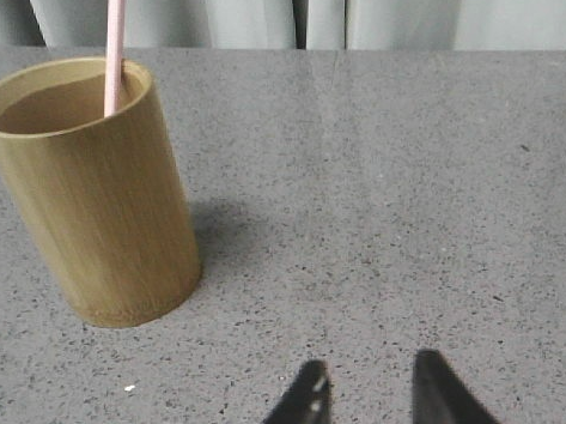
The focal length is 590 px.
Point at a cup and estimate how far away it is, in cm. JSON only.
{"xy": [92, 183], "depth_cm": 27.4}
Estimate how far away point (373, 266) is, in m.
0.377
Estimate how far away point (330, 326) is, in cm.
34.1
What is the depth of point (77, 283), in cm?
31.5
